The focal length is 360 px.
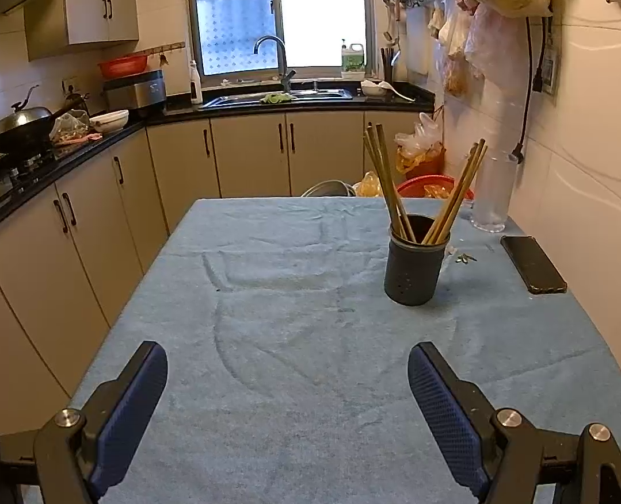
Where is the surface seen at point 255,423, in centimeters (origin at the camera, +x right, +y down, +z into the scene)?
(-5.3, 17.0, 31.9)

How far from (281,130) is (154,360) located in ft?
5.318

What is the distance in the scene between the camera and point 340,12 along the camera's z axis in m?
1.824

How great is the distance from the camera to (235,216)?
0.702 m

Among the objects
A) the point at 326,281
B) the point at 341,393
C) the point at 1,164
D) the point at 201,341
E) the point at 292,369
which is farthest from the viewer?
the point at 1,164

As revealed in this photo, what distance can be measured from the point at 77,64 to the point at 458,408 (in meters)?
2.331

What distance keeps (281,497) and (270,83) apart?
214.0 centimetres

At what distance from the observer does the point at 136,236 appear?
1.565 meters

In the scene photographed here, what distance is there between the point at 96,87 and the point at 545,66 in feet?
7.532

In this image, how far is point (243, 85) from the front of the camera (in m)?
1.969

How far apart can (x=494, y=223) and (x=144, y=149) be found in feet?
5.254

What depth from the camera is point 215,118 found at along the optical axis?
5.151 feet

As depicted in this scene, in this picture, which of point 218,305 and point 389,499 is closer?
point 389,499

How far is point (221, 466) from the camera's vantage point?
274 millimetres

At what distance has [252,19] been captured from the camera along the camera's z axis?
1877mm

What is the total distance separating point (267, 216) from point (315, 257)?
0.173 m

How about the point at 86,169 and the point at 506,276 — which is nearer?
the point at 506,276

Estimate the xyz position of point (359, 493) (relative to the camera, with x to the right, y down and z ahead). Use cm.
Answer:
(4.7, 21.0, 25.3)

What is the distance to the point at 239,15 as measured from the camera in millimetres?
1862

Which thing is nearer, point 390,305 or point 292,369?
point 292,369

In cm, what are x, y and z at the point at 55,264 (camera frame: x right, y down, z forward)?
(-86.0, 4.3, 97.0)

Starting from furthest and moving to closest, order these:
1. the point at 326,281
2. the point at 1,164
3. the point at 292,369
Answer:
the point at 1,164 > the point at 326,281 > the point at 292,369

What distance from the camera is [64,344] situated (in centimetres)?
99.5
